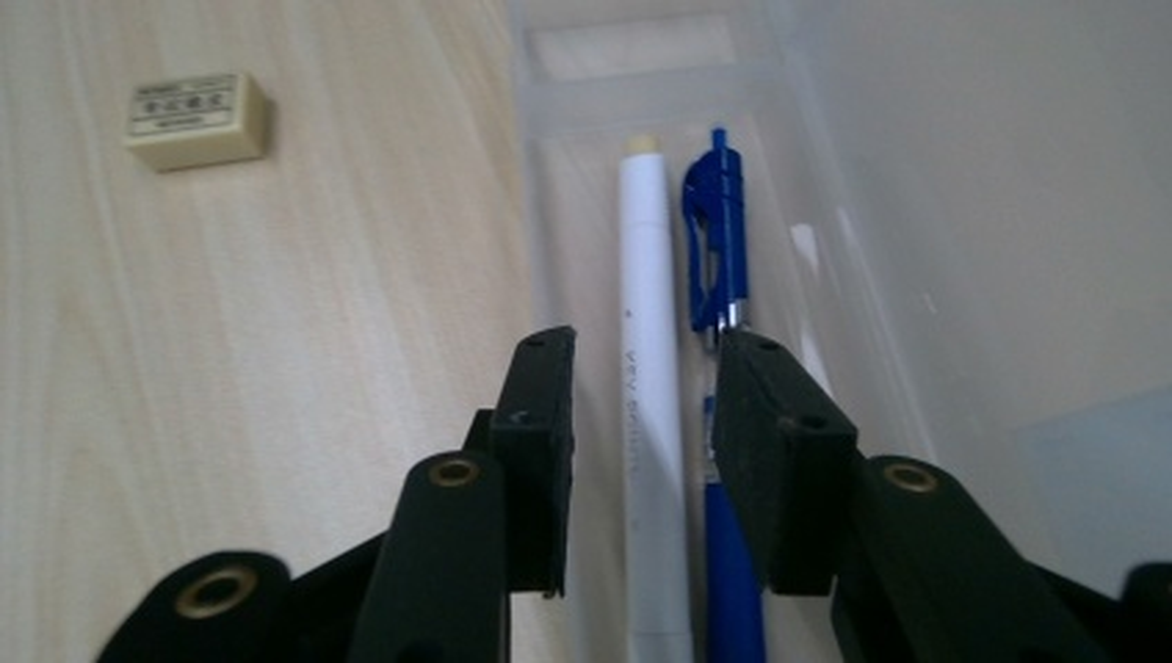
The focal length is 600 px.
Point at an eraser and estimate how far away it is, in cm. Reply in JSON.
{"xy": [194, 120], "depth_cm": 16.2}
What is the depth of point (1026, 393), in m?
0.144
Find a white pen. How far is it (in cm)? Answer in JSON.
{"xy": [650, 250], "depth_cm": 14.6}
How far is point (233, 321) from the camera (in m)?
0.154
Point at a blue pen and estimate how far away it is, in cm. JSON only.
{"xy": [720, 219], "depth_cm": 15.0}
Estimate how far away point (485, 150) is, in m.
0.172
